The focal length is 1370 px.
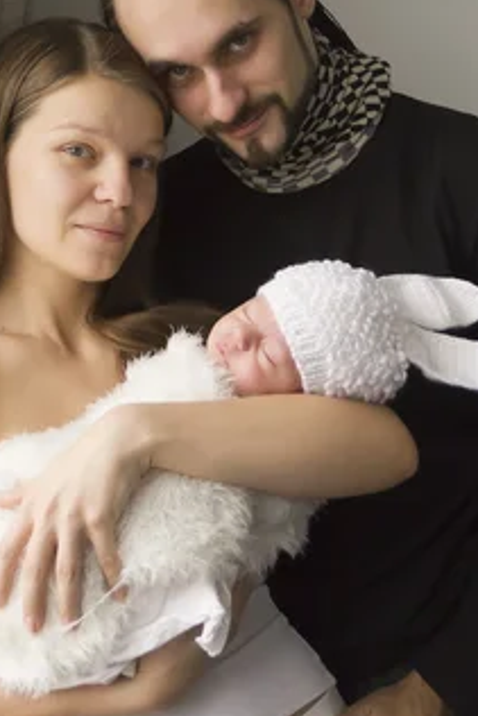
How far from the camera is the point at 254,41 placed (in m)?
1.75

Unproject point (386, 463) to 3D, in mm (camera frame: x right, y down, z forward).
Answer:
(156, 112, 1458)

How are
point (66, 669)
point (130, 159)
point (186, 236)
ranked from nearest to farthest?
1. point (66, 669)
2. point (130, 159)
3. point (186, 236)

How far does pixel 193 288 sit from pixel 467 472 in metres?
0.45

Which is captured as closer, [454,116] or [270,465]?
[270,465]

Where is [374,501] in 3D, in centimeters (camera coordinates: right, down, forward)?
(18, 19, 179)

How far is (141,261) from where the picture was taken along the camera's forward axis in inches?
73.8

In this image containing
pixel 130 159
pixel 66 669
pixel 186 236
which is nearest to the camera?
pixel 66 669

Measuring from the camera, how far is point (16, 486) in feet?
4.60

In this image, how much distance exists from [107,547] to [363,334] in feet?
1.11

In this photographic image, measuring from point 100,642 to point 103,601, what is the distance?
1.6 inches

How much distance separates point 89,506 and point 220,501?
15cm

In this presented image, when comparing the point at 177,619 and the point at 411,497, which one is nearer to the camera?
the point at 177,619

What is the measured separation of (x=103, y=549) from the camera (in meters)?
1.30

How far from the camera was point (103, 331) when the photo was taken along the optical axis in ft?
5.58

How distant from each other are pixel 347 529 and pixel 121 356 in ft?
1.26

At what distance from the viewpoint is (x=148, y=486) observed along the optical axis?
1.37 meters

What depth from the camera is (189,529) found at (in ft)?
4.39

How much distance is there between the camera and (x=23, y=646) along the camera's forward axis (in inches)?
51.7

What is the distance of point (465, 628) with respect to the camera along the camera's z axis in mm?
1670

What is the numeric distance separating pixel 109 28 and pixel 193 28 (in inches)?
5.3

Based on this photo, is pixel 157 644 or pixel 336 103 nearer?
pixel 157 644

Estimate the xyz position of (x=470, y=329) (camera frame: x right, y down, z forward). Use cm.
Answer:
(31, -4, 186)
